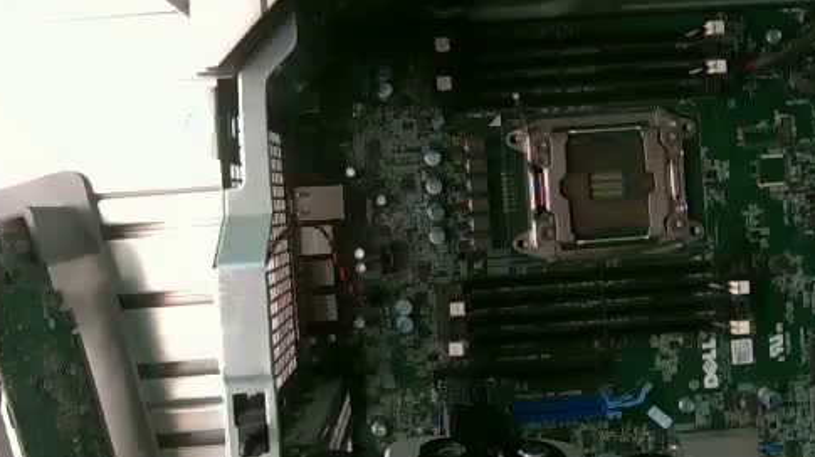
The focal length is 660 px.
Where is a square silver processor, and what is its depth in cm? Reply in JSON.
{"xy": [607, 185], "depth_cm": 35.3}
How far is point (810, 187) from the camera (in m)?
0.358
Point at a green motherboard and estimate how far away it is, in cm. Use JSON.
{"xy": [693, 325], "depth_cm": 35.2}
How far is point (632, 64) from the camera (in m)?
0.356
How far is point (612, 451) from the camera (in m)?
0.353
